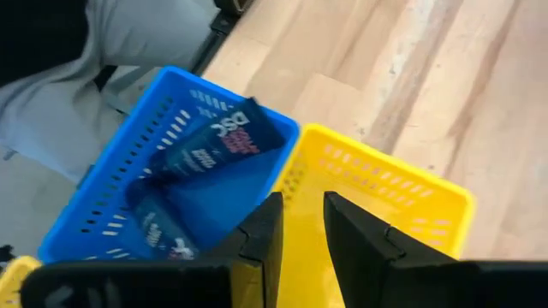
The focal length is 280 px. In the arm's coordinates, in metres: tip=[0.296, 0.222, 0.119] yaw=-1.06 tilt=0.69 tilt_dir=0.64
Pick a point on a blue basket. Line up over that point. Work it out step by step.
Blue basket: pixel (128, 154)
Where the gripper would land: (304, 225)
Gap right in the image ≈ -0.126 m
Gap up in the image ≈ 0.048 m
Image right, in the arm's axes = (cos(yaw), sin(yaw)) = (cos(-1.06), sin(-1.06)) = (0.489, -0.872)
Image up, in the arm's axes = (-sin(yaw), cos(yaw)) = (0.872, 0.489)
Move = gap right × image right + gap up × image up = -0.126 × (0.489, -0.872) + 0.048 × (0.872, 0.489) = (-0.020, 0.133) m
New position = tip + move = (0.296, 0.222) + (-0.020, 0.133) = (0.276, 0.355) m
Distance to move = √((-0.020)² + 0.133²) = 0.134 m
Lined up before the move (within 0.02 m)? 0.134 ≥ 0.02, so no
